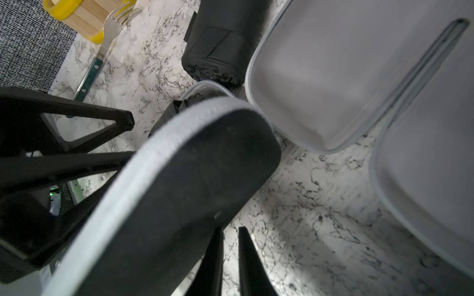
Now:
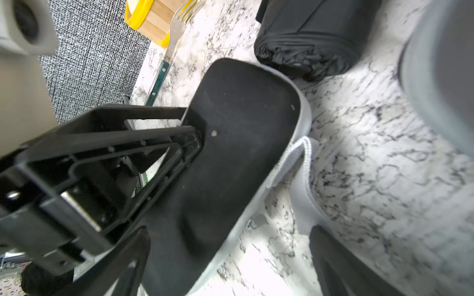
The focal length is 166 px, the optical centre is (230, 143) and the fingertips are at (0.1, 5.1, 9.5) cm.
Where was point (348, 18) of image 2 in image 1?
[236, 55]
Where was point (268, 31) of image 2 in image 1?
[189, 53]
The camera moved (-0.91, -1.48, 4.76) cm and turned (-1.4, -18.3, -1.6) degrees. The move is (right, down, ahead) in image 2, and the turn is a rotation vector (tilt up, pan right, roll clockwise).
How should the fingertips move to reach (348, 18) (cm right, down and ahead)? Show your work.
Match in image 1: (236, 55)
Lens distortion: small
Without the rotation = (236, 55) rotated by (1.4, 18.3, 1.6) degrees = (295, 44)
Shift in x = 295 - 348 = -53 px
Pixels from centre = 295 - 230 = 65 px
Depth = (focal length · move right - pixels from centre · move ahead) / shift = (166 · (-0.91) - 65 · 4.76) / (-53) = (-151.06 - 309.4) / (-53) = -460.46 / (-53) = 8.7 cm
Right of the camera ≈ 6.2 cm
Down from the camera ≈ -6.1 cm
Offset = (right, down, depth) - fingertips = (6.2, -6.1, 8.7) - (0.1, 5.1, 9.5) = (6.1, -11.2, -0.8) cm
If I closed now, would that point be between the fingertips? no
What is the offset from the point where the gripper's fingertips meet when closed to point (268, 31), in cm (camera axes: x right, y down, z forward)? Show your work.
Match in image 1: (189, 53)
Lens distortion: small
Without the rotation = (189, 53) rotated by (1.4, 18.3, 1.6) degrees = (245, 50)
Shift in x = 245 - 268 = -23 px
Pixels from centre = 245 - 230 = 15 px
Depth = (focal length · move right - pixels from centre · move ahead) / shift = (166 · (-0.91) - 15 · 4.76) / (-23) = (-151.06 - 71.4) / (-23) = -222.46 / (-23) = 9.7 cm
Right of the camera ≈ 2.2 cm
Down from the camera ≈ -6.1 cm
Offset = (right, down, depth) - fingertips = (2.2, -6.1, 9.7) - (0.1, 5.1, 9.5) = (2.1, -11.2, 0.2) cm
If I closed now, would that point be between the fingertips? no
